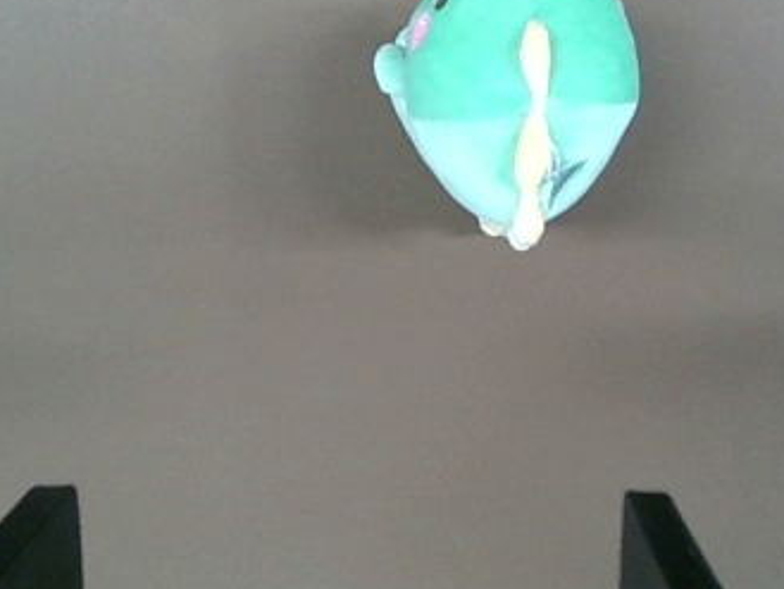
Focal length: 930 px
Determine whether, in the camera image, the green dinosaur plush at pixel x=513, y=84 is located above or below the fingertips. above
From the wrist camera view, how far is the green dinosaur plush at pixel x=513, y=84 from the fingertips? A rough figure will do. 24 centimeters
